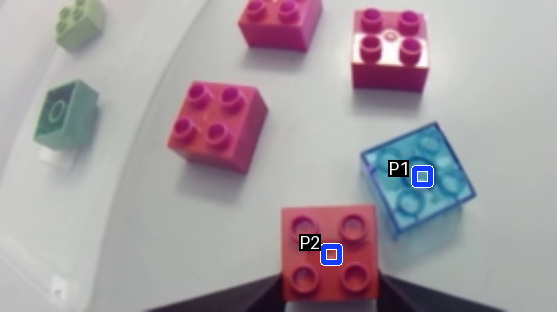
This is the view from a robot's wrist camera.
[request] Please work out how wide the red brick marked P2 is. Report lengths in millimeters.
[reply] ~30 mm
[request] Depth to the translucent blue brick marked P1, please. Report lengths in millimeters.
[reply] ~115 mm
